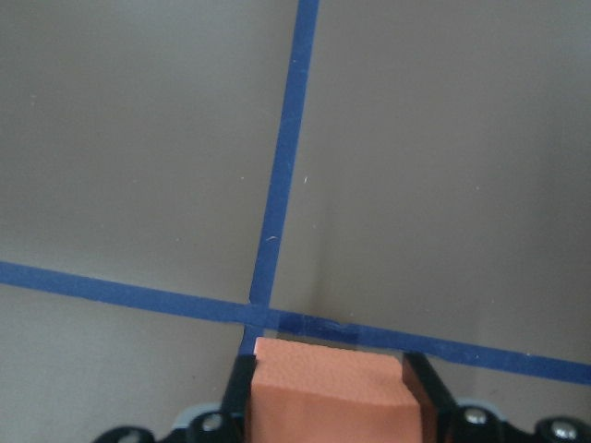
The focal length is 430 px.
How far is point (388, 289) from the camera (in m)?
0.20
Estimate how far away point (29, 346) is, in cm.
19.8
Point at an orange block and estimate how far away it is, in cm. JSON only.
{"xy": [315, 394], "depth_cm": 12.8}
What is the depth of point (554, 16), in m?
0.21
